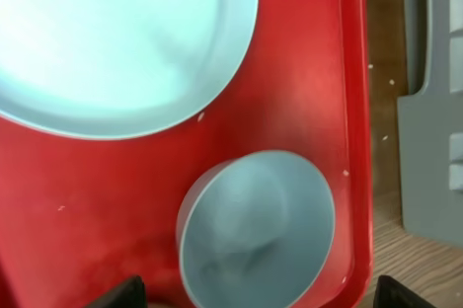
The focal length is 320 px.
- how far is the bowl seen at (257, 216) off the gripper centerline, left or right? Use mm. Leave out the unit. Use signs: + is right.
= -4
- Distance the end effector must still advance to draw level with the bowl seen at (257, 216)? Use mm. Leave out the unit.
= 148
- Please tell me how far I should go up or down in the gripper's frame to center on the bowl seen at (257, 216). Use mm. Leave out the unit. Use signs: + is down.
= 69
